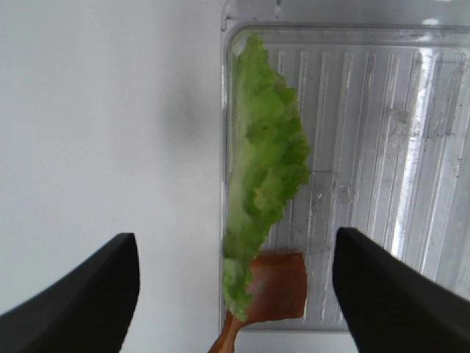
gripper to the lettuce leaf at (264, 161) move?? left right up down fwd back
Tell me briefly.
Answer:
Shift 0.010 meters to the right, 0.032 meters up and 0.003 meters forward.
